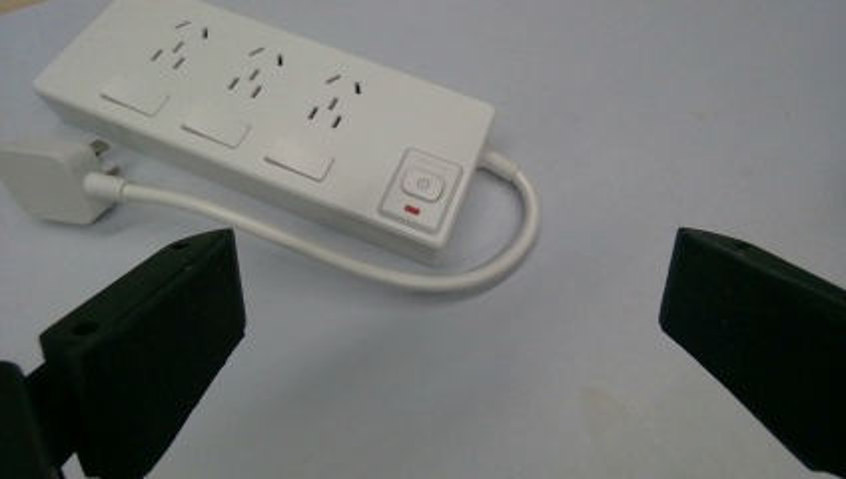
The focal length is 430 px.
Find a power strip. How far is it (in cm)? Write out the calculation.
Position in the image: (270, 110)
Endpoints: (76, 38), (467, 187)
Apparent span = √((467 - 76)² + (187 - 38)²) = 418 px
Actual span ≈ 21.4 cm
Depth = focal length · actual span / apparent span = 430 · 21.4 / 418 = 22.0 cm
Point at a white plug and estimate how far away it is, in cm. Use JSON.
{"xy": [46, 180], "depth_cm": 18.6}
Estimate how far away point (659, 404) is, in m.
0.194
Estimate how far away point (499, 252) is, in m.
0.218
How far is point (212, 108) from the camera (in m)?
0.209
